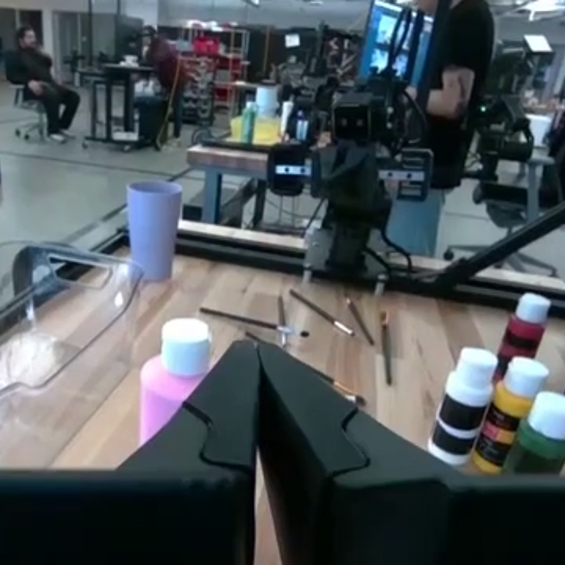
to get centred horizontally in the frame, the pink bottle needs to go right.
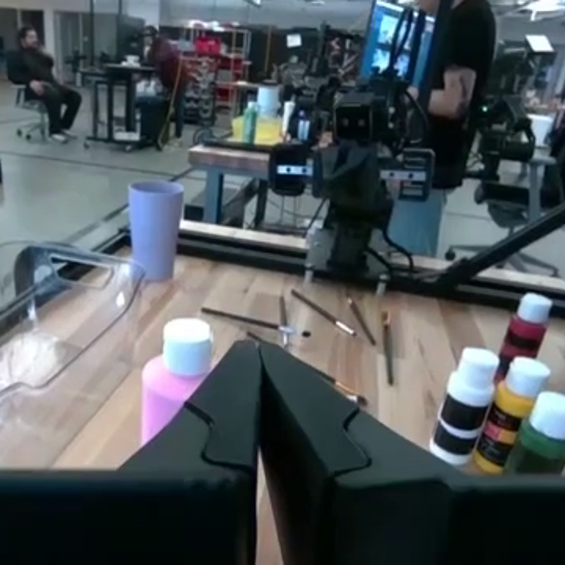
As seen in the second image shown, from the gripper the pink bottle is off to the left.
